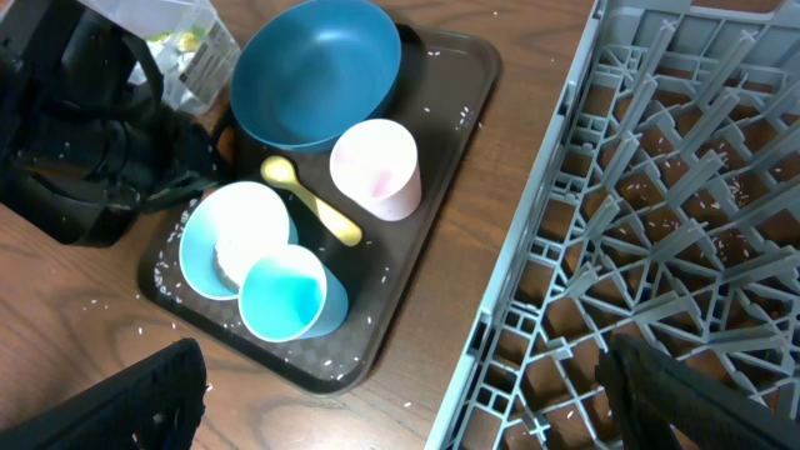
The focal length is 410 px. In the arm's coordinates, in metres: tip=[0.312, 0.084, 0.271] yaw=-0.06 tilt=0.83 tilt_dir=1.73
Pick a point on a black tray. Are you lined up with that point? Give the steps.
Black tray: pixel (451, 60)
Going straight down, the gripper lands at: (462, 380)
Gap right in the picture ≈ -0.002 m
Gap up in the picture ≈ 0.341 m
Picture right, in the arm's axes = (cos(yaw), sin(yaw)) = (cos(-0.06), sin(-0.06)) = (0.998, -0.060)
Picture up, in the arm's axes = (-sin(yaw), cos(yaw)) = (0.060, 0.998)
Move = gap right * picture right + gap up * picture up = -0.002 * (0.998, -0.060) + 0.341 * (0.060, 0.998) = (0.018, 0.340) m
Goal = tip + move = (0.312, 0.084) + (0.018, 0.340) = (0.330, 0.424) m
Distance to move = sqrt(0.018^2 + 0.340^2) = 0.340 m
Lined up (within 0.02 m)? 0.340 >= 0.02, so no
